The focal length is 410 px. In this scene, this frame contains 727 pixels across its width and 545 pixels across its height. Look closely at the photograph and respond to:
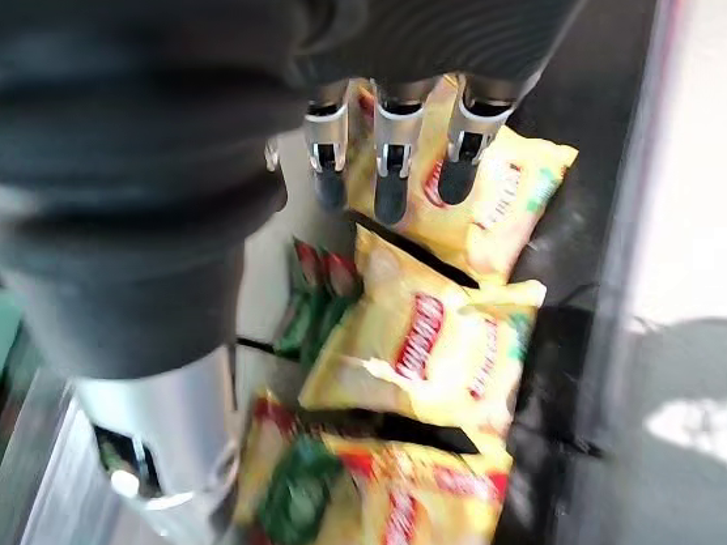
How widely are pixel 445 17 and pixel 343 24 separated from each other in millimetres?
20

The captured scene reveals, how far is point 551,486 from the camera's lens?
1.264ft

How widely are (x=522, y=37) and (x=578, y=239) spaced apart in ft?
1.351

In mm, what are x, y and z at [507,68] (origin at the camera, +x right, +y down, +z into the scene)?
(29, -42, 92)

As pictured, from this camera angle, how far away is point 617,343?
40.8 cm

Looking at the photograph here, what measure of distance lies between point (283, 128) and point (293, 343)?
0.403 meters

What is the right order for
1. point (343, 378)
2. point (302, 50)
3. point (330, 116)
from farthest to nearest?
1. point (343, 378)
2. point (330, 116)
3. point (302, 50)

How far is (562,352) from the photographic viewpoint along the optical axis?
0.422m

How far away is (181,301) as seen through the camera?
5.9cm

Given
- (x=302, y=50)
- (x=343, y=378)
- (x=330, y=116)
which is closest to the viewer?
(x=302, y=50)

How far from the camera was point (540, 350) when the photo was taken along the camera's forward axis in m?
0.430

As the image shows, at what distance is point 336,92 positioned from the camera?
0.145 metres

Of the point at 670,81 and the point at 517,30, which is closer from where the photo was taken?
the point at 517,30

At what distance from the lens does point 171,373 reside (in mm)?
62

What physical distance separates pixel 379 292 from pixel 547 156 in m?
0.231

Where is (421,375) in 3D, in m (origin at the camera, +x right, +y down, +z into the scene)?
(0.052, 0.093, 0.370)

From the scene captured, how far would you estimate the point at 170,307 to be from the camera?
58 millimetres

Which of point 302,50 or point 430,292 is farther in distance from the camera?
point 430,292

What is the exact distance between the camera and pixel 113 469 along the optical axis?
0.066m

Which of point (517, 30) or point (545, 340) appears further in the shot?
point (545, 340)

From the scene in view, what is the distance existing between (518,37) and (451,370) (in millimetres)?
330

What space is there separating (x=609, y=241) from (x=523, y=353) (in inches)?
5.44

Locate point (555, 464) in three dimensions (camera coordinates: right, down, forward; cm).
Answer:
(17.9, 18.1, 39.1)
